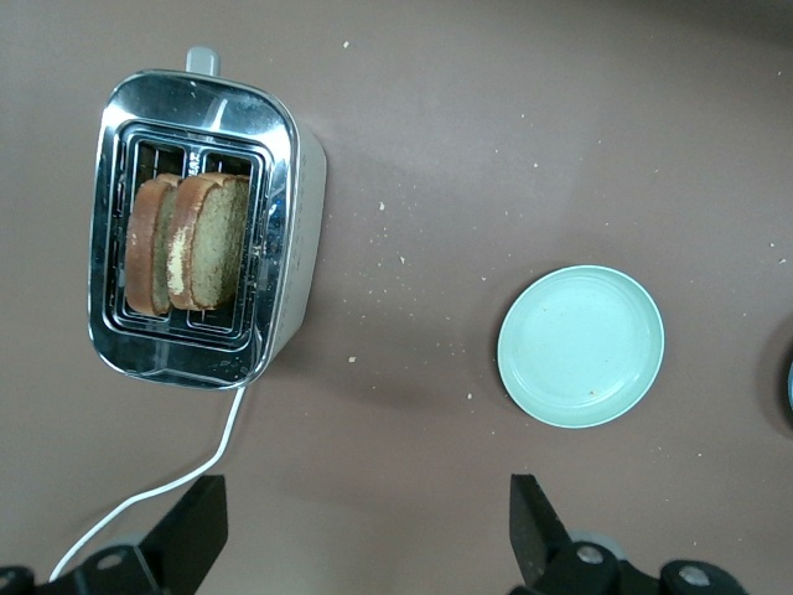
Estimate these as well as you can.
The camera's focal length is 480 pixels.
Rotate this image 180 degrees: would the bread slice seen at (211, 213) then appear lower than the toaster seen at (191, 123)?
No.

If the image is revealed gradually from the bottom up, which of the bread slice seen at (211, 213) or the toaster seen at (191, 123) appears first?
The bread slice.

